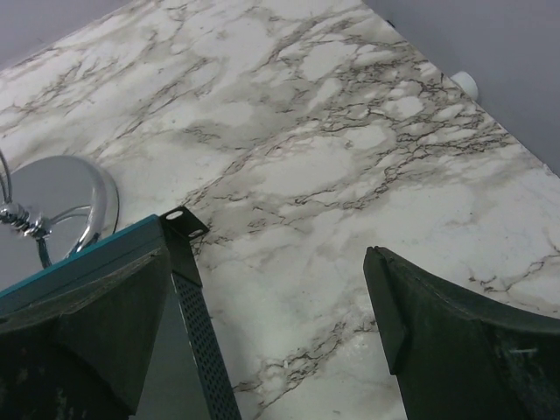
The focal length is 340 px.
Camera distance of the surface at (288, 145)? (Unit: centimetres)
28.9 centimetres

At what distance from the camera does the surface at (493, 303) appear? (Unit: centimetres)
8.7 centimetres

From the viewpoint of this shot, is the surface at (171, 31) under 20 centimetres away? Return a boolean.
False

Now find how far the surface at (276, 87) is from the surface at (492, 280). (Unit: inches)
9.4 inches

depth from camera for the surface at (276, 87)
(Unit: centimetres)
32.4 centimetres

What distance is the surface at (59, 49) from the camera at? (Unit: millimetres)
453 millimetres

